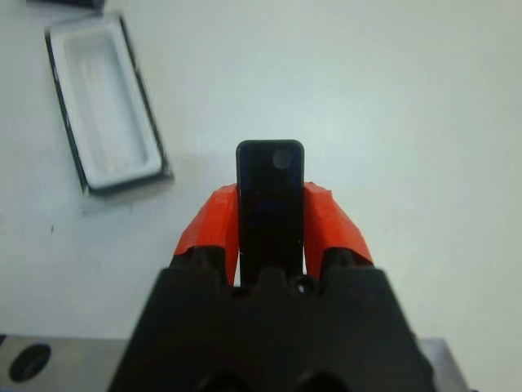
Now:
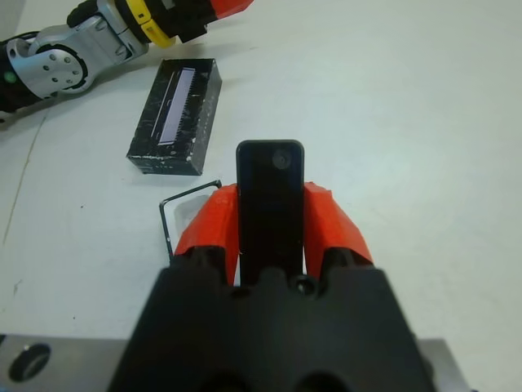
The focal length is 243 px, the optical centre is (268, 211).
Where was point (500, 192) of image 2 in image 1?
[395, 91]
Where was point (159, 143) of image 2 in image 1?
out of view
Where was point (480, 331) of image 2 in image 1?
[353, 197]
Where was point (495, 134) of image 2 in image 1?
[406, 39]
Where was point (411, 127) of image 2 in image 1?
[338, 14]
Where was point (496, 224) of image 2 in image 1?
[385, 117]
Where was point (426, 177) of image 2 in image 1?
[340, 66]
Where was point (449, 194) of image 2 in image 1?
[355, 86]
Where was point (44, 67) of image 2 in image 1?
out of view
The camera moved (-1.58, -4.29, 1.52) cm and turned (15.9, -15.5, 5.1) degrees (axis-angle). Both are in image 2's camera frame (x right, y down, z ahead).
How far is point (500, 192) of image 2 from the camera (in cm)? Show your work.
Same point in image 1: (395, 91)
Lens distortion: small
With the camera's turn undone = (395, 91) rotated by (-15.9, 15.5, -5.1) degrees = (464, 138)
Shift in y = 138 − 192 = -54 px
Pixels from centre = 138 − 211 = -73 px
Depth = (focal length × move down − pixels from centre × move ahead) ÷ shift = (243 × (-4.29) − (-73) × 1.52) ÷ (-54) = (-1042.47 − (-110.96)) ÷ (-54) = -931.51 ÷ (-54) = 17.3 cm
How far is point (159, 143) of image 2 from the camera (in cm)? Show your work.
Same point in image 1: out of view, so can't triangulate
Estimated depth ≈ 19.4 cm
